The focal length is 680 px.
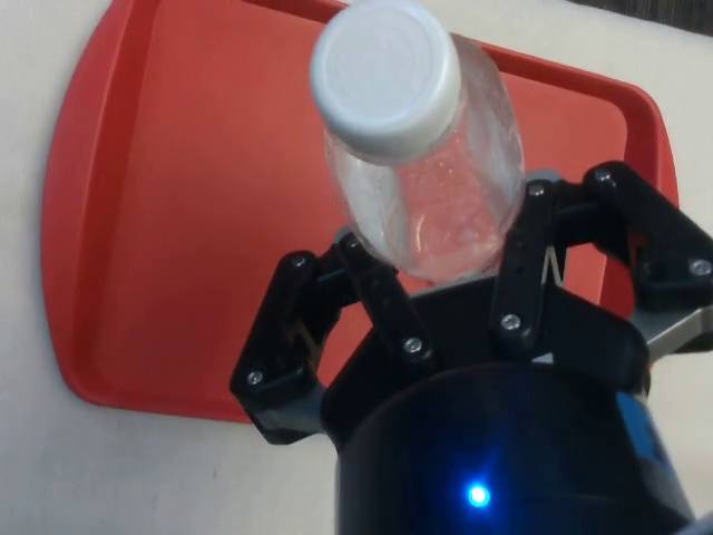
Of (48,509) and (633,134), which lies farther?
(633,134)

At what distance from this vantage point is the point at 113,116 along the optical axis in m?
0.39

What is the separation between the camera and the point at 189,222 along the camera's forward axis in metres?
0.41

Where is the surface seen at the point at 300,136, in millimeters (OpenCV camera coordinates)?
(-36, -90, 425)

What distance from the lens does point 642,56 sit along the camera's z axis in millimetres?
482

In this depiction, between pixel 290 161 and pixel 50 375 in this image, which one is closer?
pixel 50 375

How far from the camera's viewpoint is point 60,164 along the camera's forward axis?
14.72 inches

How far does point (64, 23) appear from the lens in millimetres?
389

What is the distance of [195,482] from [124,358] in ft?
0.28

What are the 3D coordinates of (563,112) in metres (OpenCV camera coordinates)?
(0.140, -0.115, 0.467)

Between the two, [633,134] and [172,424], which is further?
[633,134]

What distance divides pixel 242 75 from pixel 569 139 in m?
0.23

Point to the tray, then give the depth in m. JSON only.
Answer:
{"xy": [167, 223], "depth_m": 0.407}

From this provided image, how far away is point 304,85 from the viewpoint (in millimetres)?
426

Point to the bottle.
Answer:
(429, 166)

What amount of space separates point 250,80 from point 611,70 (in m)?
0.25

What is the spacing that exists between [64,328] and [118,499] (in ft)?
0.35

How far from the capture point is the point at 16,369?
0.39 meters

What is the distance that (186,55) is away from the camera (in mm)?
409
